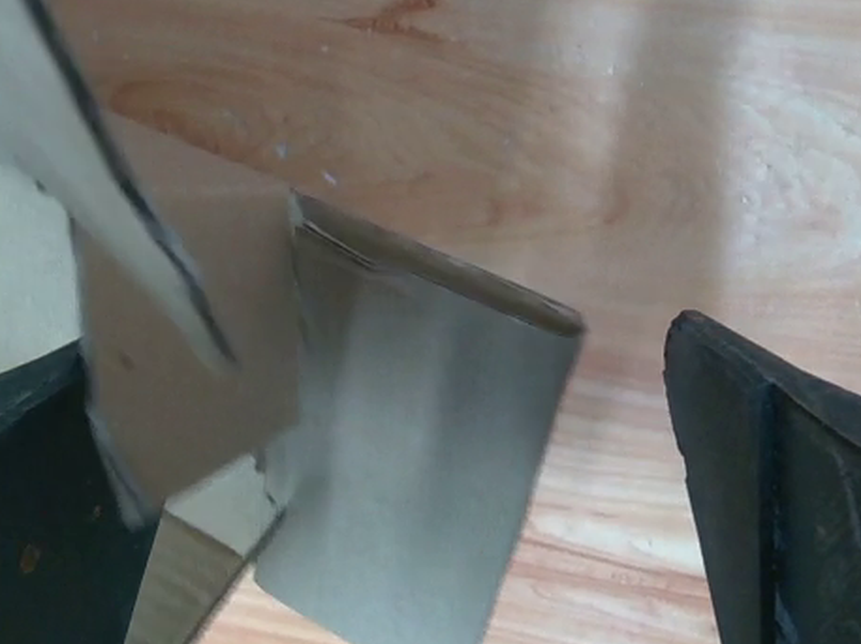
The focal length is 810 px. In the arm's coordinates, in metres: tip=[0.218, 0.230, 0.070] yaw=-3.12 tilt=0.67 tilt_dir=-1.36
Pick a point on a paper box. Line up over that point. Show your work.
Paper box: pixel (331, 370)
Going straight down, the gripper lands at: (427, 317)
Gap right in the picture ≈ -0.013 m
Gap up in the picture ≈ -0.004 m
Picture right, in the arm's axes = (cos(yaw), sin(yaw)) = (cos(-3.12), sin(-3.12)) = (-1.000, -0.022)
Picture up, in the arm's axes = (-sin(yaw), cos(yaw)) = (0.022, -1.000)
Move = gap right × picture right + gap up × picture up = -0.013 × (-1.000, -0.022) + (-0.004) × (0.022, -1.000) = (0.013, 0.004) m
Goal = tip + move = (0.218, 0.230) + (0.013, 0.004) = (0.231, 0.234) m
Length of the move = √(0.013² + 0.004²) = 0.014 m
Already lined up (within 0.02 m)? 0.014 < 0.02, so yes
